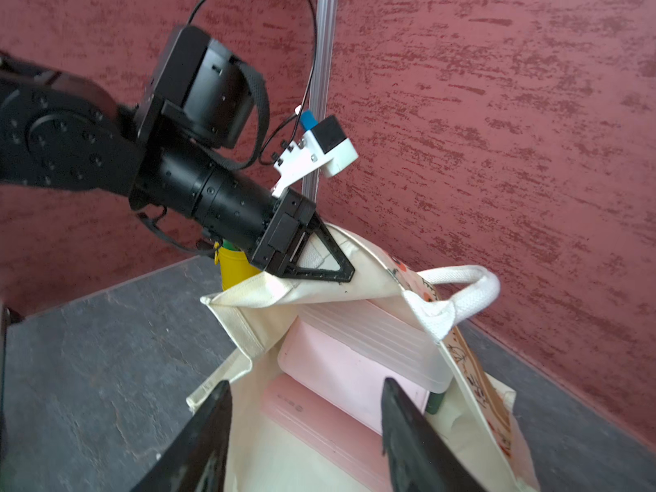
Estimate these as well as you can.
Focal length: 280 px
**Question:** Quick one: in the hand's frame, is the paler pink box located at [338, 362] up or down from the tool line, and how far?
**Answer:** down: 205 mm

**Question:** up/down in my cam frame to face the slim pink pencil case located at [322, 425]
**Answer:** down

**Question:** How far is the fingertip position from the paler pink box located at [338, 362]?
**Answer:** ~286 mm

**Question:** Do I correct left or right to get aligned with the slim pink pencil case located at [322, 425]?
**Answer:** right

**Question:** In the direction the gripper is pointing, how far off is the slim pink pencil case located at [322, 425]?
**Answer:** ~150 mm

